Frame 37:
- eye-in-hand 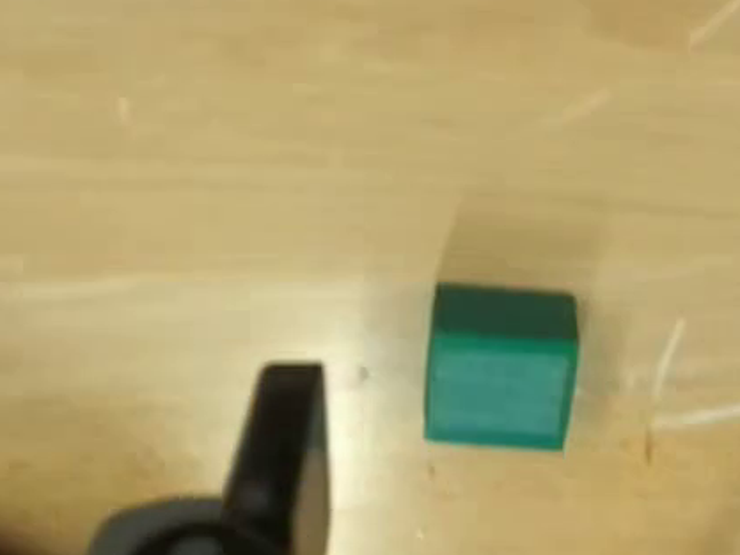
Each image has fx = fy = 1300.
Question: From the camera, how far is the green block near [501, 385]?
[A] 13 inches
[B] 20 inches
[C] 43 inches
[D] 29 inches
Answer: [A]

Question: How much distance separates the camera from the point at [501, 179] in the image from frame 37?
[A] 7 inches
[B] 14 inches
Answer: [B]

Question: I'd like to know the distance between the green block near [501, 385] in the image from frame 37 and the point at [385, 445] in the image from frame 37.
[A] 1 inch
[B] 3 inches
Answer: [B]

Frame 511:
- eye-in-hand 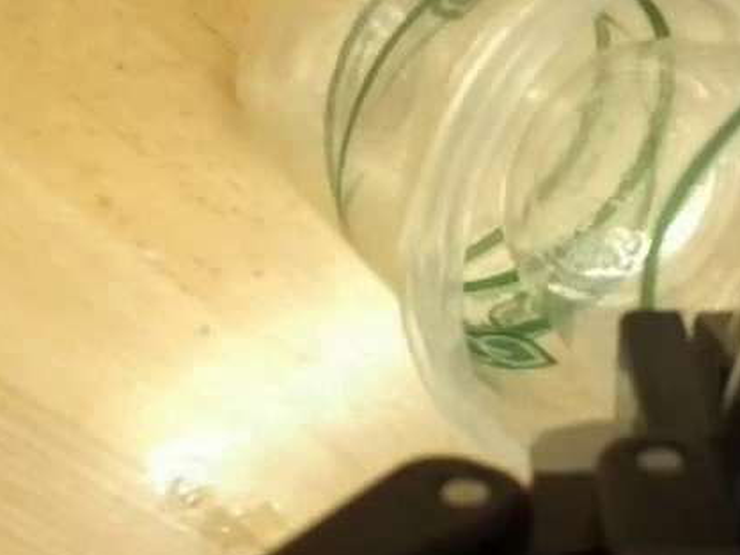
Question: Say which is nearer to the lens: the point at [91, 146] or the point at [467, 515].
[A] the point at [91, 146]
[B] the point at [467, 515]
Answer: [B]

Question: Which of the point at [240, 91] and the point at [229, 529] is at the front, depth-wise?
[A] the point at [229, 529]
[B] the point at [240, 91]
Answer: [B]

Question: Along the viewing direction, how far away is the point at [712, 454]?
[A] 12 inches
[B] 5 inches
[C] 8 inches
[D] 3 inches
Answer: [B]

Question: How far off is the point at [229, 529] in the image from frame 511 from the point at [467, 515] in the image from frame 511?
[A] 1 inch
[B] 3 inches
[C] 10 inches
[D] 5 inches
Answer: [C]

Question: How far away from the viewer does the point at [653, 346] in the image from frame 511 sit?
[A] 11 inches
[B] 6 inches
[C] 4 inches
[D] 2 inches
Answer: [B]

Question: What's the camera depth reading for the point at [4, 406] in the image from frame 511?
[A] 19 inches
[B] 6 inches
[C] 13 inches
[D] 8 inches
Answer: [C]

